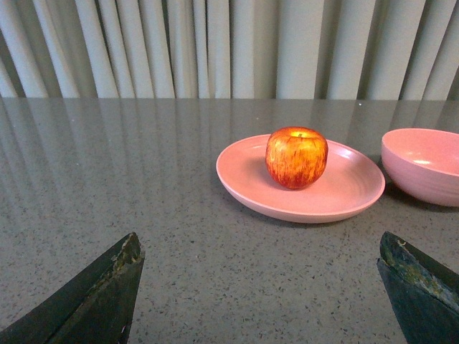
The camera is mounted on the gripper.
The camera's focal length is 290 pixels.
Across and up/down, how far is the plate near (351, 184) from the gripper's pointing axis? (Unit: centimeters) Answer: Right by 14.1 centimeters / down by 11.4 centimeters
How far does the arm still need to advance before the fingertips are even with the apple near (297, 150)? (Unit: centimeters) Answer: About 19.8 centimeters
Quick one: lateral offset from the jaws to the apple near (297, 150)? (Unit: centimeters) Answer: Right by 6.3 centimeters
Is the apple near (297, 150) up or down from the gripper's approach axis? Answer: Down
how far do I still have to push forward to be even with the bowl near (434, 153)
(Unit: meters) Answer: About 0.259 meters
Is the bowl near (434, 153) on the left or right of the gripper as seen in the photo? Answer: Right
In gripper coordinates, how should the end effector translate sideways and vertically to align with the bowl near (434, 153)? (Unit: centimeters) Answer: Right by 26.0 centimeters / down by 9.1 centimeters
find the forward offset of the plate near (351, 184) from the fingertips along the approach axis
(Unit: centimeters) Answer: About 21.9 centimeters
